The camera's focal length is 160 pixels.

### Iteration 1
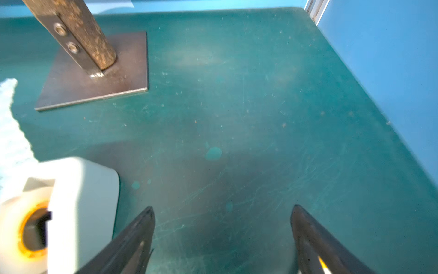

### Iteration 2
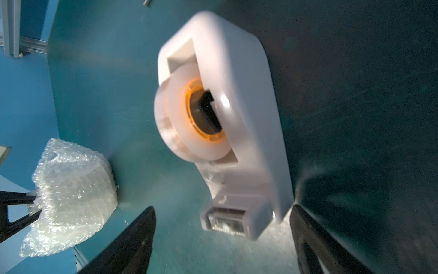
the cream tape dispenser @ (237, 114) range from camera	3 inches
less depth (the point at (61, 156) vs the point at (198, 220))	the point at (198, 220)
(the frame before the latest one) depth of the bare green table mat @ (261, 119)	8 inches
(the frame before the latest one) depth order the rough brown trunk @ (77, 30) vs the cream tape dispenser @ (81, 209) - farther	the rough brown trunk
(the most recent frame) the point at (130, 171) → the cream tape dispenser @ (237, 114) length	9 inches
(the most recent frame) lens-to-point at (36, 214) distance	9 inches
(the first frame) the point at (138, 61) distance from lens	10 inches
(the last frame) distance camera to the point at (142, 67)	7 inches
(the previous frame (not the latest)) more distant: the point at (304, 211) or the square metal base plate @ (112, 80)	the square metal base plate @ (112, 80)
